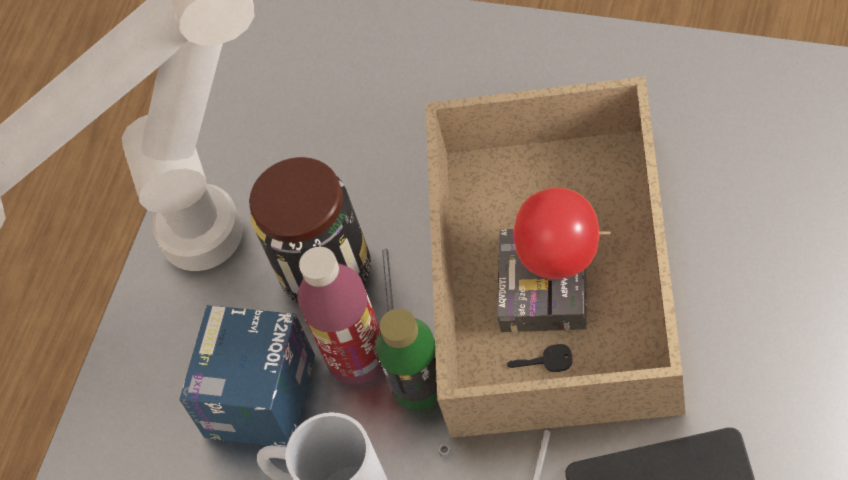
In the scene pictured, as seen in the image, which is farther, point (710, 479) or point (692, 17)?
point (692, 17)

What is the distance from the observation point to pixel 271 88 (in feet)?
5.55

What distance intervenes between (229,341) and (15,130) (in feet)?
0.82

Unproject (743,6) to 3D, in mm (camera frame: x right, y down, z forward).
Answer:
(475, -347, 2545)

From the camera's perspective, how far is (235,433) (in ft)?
4.86

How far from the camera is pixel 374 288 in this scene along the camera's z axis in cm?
155.6

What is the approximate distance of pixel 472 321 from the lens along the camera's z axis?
1.52m

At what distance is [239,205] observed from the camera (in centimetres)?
162.7

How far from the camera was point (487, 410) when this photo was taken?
4.671 feet

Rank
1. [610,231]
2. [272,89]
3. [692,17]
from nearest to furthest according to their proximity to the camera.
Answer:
1. [610,231]
2. [272,89]
3. [692,17]

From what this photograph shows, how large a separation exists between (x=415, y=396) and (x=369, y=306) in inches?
3.53

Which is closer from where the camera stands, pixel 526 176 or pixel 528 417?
pixel 528 417

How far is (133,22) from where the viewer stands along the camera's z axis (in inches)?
53.63

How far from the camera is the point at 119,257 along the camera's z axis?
8.185 feet

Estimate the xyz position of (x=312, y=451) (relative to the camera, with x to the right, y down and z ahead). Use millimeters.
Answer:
(-92, 175, 1413)

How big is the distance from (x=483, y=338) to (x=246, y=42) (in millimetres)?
429

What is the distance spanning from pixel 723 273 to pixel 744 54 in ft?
0.79
